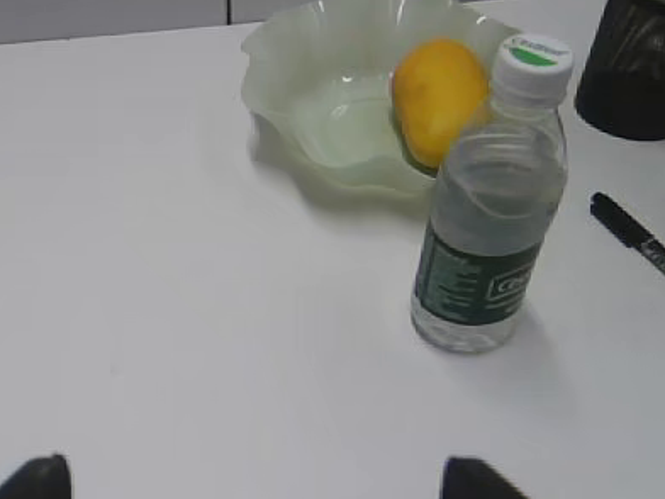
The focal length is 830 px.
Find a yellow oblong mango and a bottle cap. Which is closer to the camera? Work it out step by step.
Yellow oblong mango: at (441, 82), depth ~ 54.8 cm
Bottle cap: at (531, 68), depth ~ 34.5 cm
Depths: 34.5 < 54.8
Closer: bottle cap
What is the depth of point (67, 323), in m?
0.47
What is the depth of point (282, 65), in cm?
60.0
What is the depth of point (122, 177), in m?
0.56
